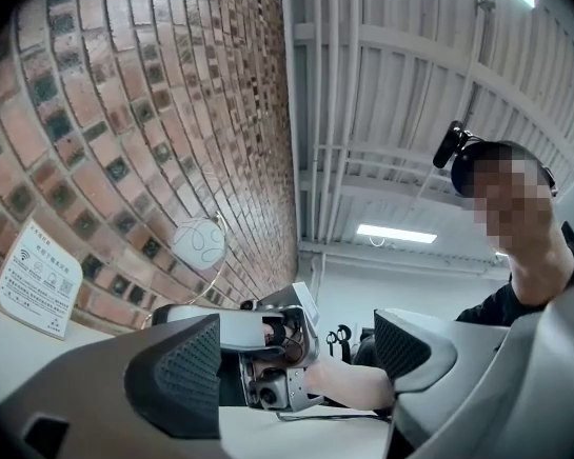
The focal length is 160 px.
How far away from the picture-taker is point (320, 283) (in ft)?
9.397

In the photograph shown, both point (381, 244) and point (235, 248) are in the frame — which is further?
point (381, 244)

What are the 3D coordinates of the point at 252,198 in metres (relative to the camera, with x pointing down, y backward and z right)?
(-0.171, -0.860, -0.192)

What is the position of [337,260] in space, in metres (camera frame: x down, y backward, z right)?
(0.586, -2.851, 0.943)

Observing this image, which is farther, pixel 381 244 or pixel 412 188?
pixel 381 244

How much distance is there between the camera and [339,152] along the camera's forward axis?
58.99 inches

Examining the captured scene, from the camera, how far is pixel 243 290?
90.8 cm

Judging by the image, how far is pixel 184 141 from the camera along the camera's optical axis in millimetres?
382

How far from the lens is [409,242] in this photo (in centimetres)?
260.2

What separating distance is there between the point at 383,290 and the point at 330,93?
3.294 m

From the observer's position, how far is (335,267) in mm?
3111

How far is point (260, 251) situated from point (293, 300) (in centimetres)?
94.6

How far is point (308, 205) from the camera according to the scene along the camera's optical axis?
2.553 m

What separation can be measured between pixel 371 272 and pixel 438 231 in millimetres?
1551

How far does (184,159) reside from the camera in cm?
40.0

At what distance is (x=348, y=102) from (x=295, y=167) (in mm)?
828

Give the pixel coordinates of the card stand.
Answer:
(39, 277)

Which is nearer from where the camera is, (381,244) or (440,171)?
(440,171)
